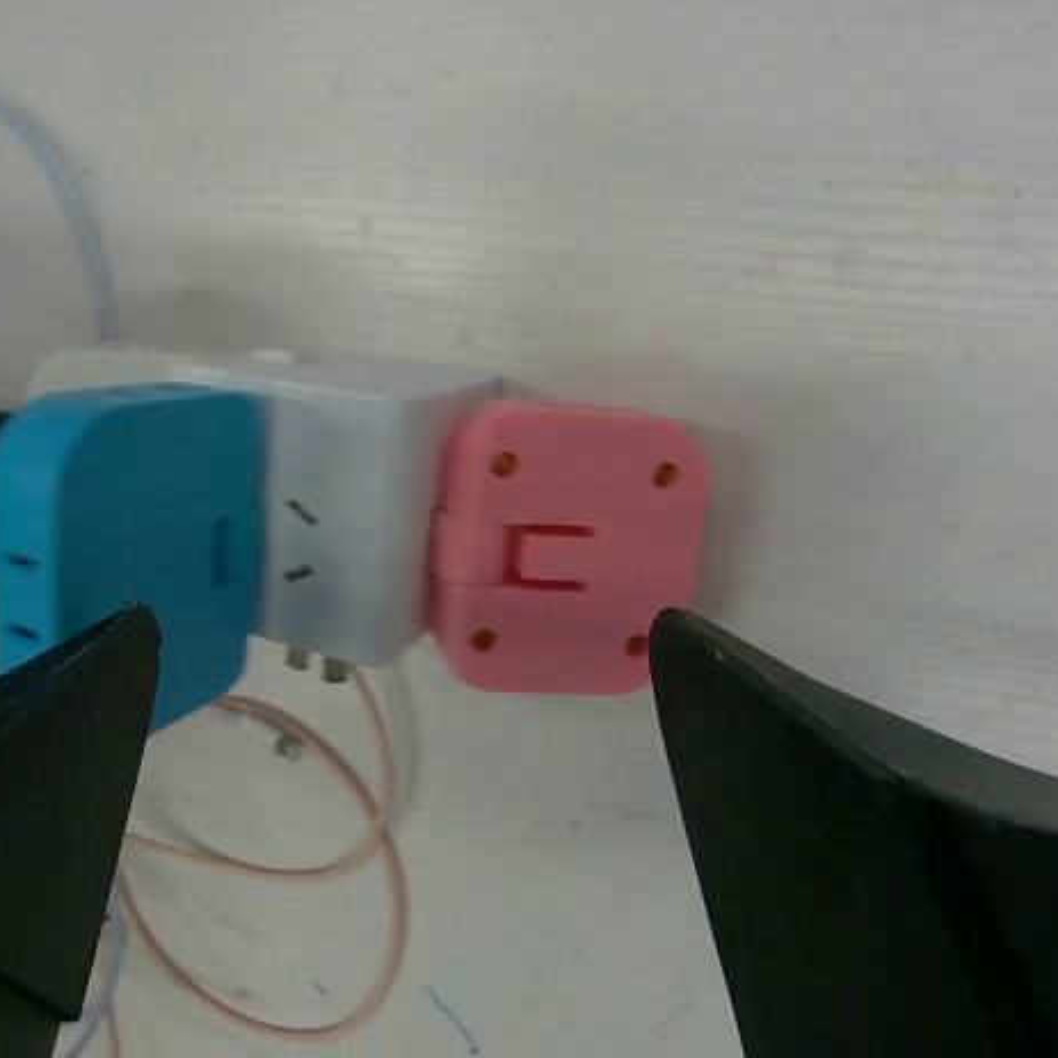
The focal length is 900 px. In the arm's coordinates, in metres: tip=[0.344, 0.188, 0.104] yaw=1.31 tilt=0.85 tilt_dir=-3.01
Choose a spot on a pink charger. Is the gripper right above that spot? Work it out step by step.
Pink charger: at (567, 522)
Where the gripper would land: (491, 587)
Gap right in the image ≈ 0.014 m
Gap up in the image ≈ 0.014 m
Image right, in the arm's axes = (cos(yaw), sin(yaw)) = (cos(1.31), sin(1.31)) = (0.258, 0.966)
Image up, in the arm's axes = (-sin(yaw), cos(yaw)) = (-0.966, 0.258)
Move = gap right * image right + gap up * image up = 0.014 * (0.258, 0.966) + 0.014 * (-0.966, 0.258) = (-0.010, 0.017) m
New position = tip + move = (0.344, 0.188) + (-0.010, 0.017) = (0.334, 0.205) m
Length of the move = sqrt((-0.010)^2 + 0.017^2) = 0.01972 m
Lined up (within 0.02 m)? 0.01972 < 0.02, so yes
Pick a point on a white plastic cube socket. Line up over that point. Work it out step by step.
White plastic cube socket: at (359, 428)
Where the gripper would land: (491, 587)
Gap right in the image ≈ -0.021 m
Gap up in the image ≈ 0.034 m
Image right, in the arm's axes = (cos(yaw), sin(yaw)) = (cos(1.31), sin(1.31)) = (0.258, 0.966)
Image up, in the arm's axes = (-sin(yaw), cos(yaw)) = (-0.966, 0.258)
Move = gap right * image right + gap up * image up = -0.021 * (0.258, 0.966) + 0.034 * (-0.966, 0.258) = (-0.038, -0.012) m
New position = tip + move = (0.344, 0.188) + (-0.038, -0.012) = (0.306, 0.176) m
Length of the move = sqrt((-0.038)^2 + (-0.012)^2) = 0.040 m
Lined up before moving (within 0.02 m)? 0.040 >= 0.02, so no
